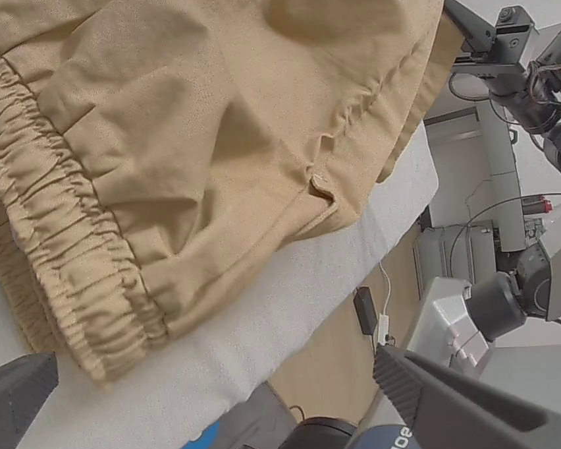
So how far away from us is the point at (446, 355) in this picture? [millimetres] About 401 mm
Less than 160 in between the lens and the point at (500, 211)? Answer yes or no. Yes
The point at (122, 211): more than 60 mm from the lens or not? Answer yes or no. Yes
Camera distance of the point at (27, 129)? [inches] About 3.8 in
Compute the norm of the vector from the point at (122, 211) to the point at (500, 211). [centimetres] About 266.4 cm
